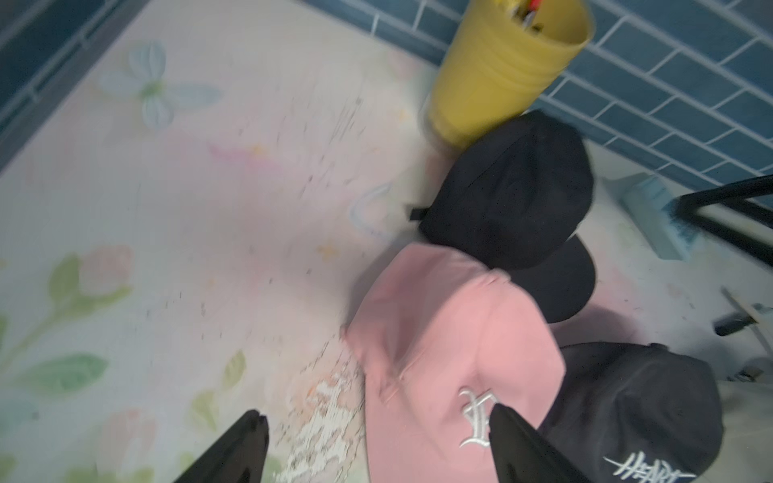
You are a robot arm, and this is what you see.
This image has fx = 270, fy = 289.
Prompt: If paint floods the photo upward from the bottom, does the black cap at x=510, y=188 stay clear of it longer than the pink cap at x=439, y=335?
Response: yes

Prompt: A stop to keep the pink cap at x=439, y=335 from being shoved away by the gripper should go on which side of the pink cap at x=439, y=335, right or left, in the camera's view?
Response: right

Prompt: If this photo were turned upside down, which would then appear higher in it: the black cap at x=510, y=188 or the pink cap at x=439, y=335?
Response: the pink cap

